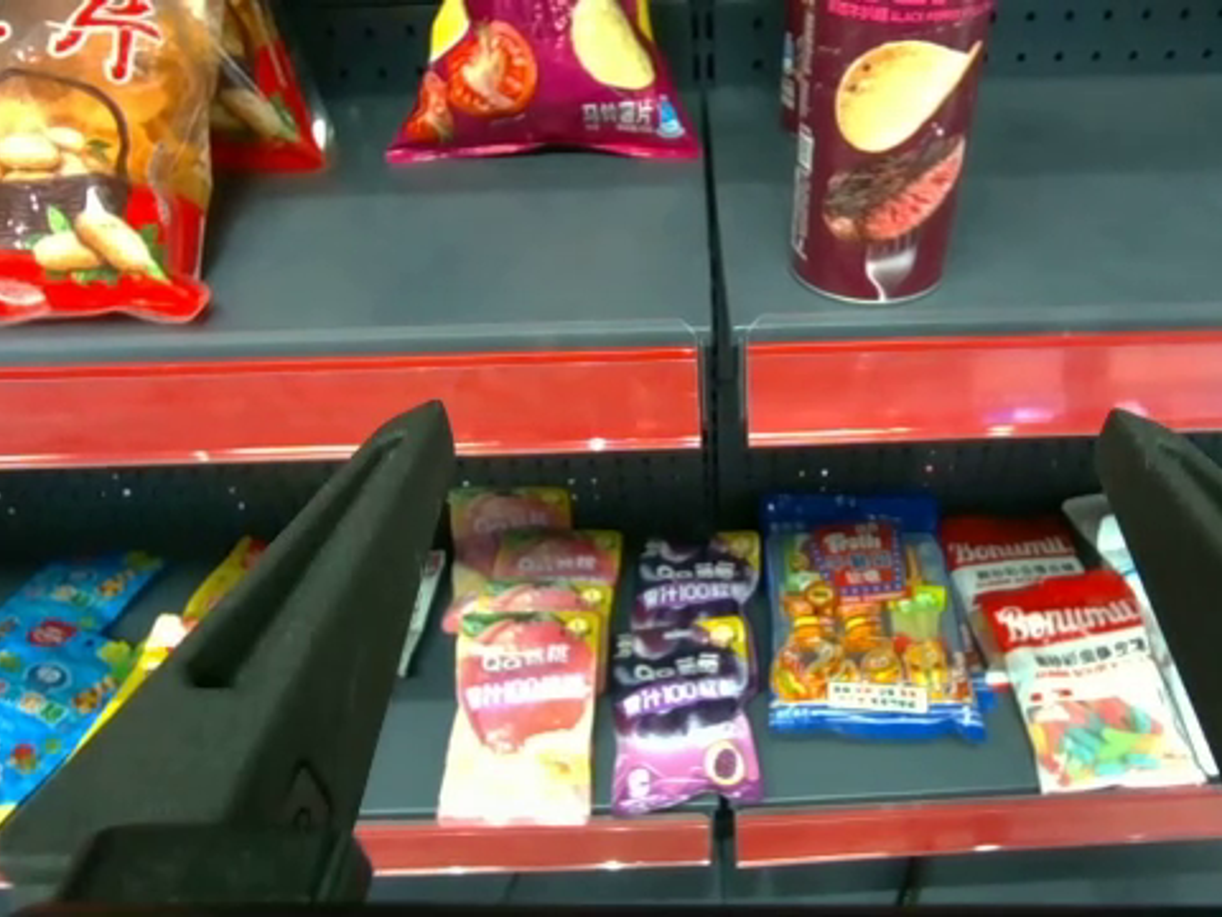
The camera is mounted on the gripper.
[request] I'm curious how wide the blue packet is.
[reply] 15.5 cm
[request] Which would the camera see as farther away: the maroon chip can or the blue packet?
[reply] the blue packet
[request] If I drew a straight line from the shelf to the blue packet, how long would it be?
[reply] 44.9 cm
[request] i need the depth for the red snack bag near (47, 154)
[reply] 34.0 cm
[request] Distance, the red snack bag near (47, 154) to the maroon chip can?
[reply] 33.7 cm
